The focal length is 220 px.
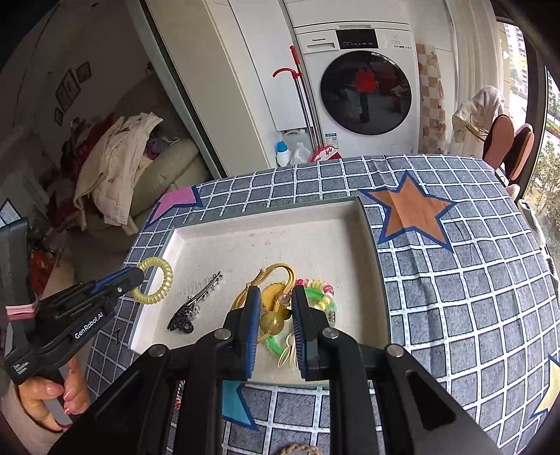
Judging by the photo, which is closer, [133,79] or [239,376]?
[239,376]

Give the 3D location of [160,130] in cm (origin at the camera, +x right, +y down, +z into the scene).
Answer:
(-64.7, -61.6, 98.7)

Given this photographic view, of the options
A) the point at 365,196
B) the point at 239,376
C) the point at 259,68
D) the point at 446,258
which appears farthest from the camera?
the point at 259,68

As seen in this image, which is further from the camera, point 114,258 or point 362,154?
point 114,258

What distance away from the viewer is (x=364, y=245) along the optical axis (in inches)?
9.26

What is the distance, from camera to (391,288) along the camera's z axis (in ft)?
0.67

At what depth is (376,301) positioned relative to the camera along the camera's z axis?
187 mm

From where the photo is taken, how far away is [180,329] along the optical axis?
0.787 ft

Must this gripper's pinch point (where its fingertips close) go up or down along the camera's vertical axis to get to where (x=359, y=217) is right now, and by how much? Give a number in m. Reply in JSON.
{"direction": "up", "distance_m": 0.064}

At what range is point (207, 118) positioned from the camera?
2.911ft

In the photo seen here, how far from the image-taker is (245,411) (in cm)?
16.2

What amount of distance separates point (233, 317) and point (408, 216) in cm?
26.8

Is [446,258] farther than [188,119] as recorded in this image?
No

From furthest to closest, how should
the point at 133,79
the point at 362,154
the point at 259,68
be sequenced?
the point at 133,79 > the point at 362,154 > the point at 259,68

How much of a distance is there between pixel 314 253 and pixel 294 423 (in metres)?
0.20

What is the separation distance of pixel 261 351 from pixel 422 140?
4.599 feet

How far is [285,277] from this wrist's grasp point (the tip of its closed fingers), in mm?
122

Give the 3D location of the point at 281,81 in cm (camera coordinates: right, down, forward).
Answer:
(4.3, -85.0, 93.8)

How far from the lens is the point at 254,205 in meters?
0.36

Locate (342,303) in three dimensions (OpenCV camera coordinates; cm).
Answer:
(7.1, 6.7, 21.0)

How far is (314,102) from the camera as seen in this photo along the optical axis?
94.4 centimetres

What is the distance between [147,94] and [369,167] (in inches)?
59.10

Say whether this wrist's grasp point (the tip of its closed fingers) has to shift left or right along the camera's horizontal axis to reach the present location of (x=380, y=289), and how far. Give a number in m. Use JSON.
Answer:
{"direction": "right", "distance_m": 0.099}

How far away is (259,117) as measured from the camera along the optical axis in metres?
0.94

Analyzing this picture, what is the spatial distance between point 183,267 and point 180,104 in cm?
94.7

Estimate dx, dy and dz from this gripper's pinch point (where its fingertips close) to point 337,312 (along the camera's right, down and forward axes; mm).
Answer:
(64, 39, 76)

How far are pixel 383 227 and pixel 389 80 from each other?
3.344 ft
